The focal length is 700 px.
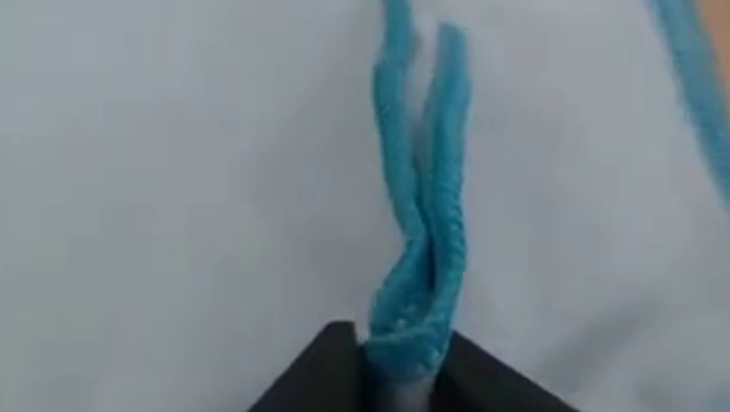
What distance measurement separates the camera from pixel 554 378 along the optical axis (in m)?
0.177

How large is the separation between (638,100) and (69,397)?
17.5 cm

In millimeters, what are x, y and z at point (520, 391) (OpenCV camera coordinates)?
(18, 21, 80)

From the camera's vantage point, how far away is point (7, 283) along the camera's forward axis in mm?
144

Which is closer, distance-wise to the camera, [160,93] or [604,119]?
[160,93]

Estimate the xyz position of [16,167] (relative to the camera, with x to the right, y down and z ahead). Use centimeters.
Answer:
(-7.9, -0.9, 15.2)

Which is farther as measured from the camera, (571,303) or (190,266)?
(571,303)

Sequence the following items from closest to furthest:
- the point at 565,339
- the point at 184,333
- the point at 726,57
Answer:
the point at 184,333, the point at 565,339, the point at 726,57

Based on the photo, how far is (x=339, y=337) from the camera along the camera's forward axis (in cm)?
9.6

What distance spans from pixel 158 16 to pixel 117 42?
13 mm

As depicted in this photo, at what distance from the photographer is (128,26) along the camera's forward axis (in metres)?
0.172

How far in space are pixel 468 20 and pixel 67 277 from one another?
5.07 inches

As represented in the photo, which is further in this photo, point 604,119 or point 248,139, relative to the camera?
point 604,119

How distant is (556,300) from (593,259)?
17 mm

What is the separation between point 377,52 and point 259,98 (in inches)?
1.42

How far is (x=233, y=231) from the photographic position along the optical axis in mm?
163

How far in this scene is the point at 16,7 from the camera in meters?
0.164

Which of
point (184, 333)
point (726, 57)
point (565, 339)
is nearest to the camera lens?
point (184, 333)

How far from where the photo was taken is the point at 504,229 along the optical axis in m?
0.186

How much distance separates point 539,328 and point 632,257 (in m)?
0.036

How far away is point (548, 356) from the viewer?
7.02 inches

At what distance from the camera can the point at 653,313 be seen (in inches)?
7.55

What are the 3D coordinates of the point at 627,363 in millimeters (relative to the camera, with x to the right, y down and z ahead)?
(68, 41, 185)
